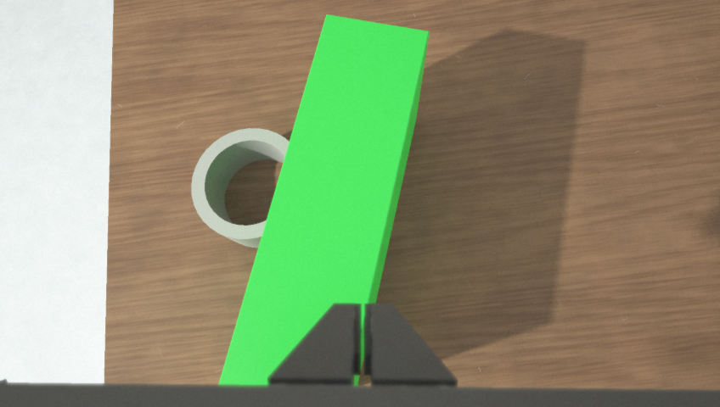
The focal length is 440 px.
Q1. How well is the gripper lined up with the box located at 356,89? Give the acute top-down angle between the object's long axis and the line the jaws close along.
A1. Approx. 77 deg.

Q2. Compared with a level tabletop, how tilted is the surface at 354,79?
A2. Approx. 0 deg.

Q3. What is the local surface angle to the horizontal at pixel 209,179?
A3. Approx. 89 deg.

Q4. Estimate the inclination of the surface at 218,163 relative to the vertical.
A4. Approx. 0 deg.

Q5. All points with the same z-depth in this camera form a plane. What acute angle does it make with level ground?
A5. Approx. 15 deg.

